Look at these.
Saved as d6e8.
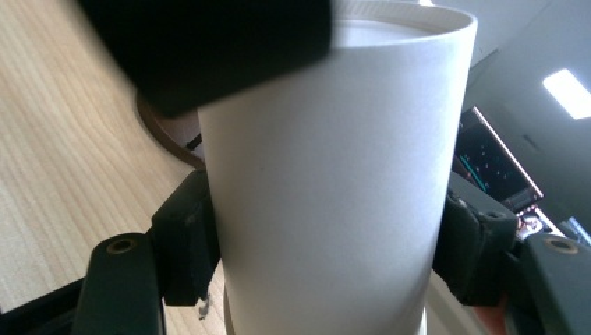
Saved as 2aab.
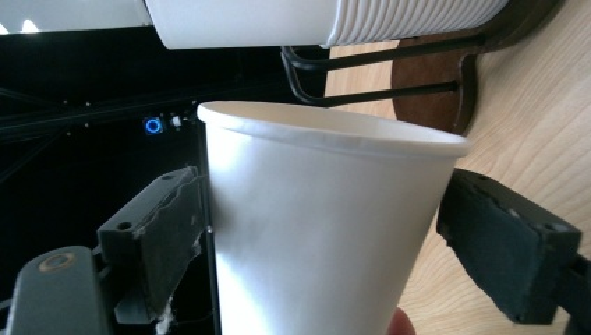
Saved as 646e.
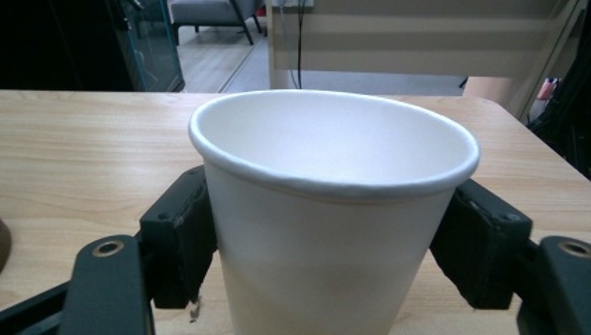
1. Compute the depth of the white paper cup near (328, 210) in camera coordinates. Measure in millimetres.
approximately 54 mm
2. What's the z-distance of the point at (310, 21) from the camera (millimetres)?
approximately 1256 mm
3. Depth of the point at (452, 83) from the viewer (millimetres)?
approximately 2133 mm
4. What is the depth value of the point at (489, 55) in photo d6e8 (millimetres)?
approximately 3356 mm
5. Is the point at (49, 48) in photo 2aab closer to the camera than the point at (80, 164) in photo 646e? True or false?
false
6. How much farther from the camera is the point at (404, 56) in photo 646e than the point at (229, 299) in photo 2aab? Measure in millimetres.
1224 mm
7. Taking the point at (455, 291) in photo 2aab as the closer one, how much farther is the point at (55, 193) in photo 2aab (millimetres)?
approximately 999 mm
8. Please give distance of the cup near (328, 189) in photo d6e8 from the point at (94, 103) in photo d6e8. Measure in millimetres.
approximately 235 mm
